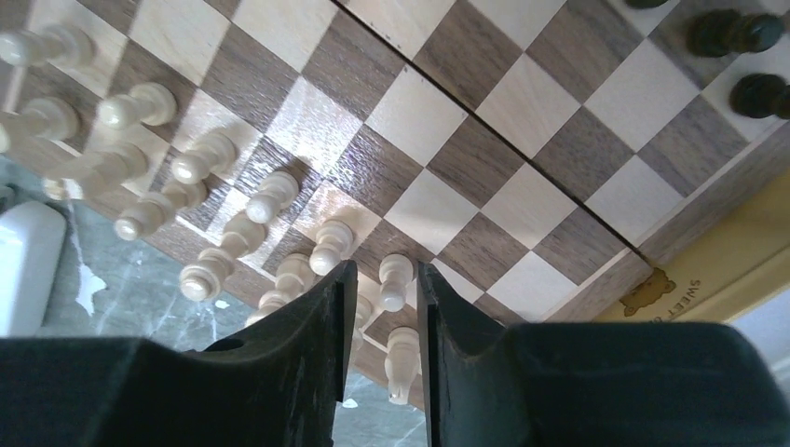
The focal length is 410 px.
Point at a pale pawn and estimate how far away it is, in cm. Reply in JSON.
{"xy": [47, 120], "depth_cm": 16.3}
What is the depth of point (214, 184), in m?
0.18
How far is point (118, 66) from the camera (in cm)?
16.0
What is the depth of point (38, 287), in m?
0.23
